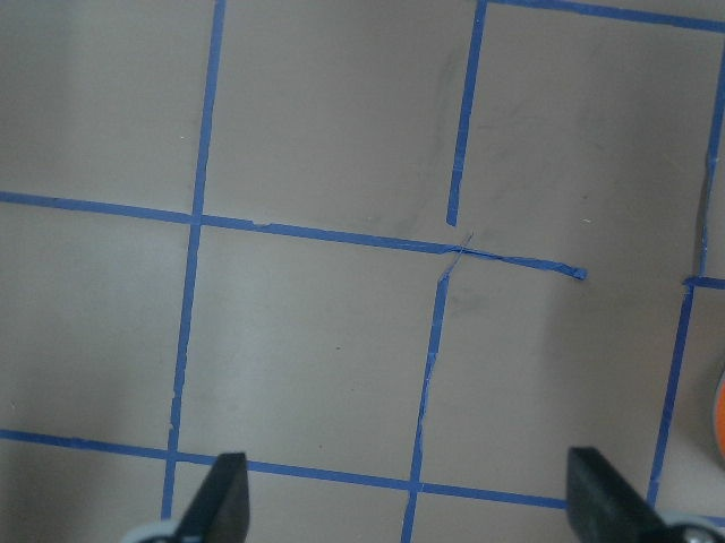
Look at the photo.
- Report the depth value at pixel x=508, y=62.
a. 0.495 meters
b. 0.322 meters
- a
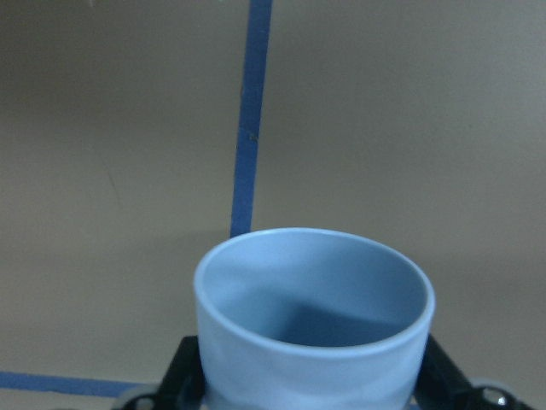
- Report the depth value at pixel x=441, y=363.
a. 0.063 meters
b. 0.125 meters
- b
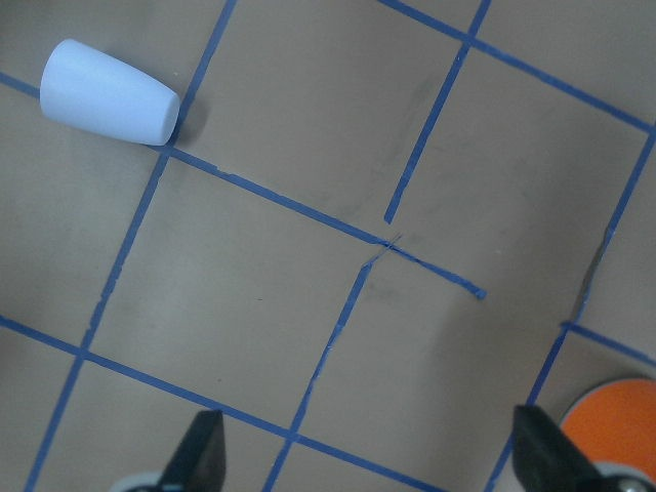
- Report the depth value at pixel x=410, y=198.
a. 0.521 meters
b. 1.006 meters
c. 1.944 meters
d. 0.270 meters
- a
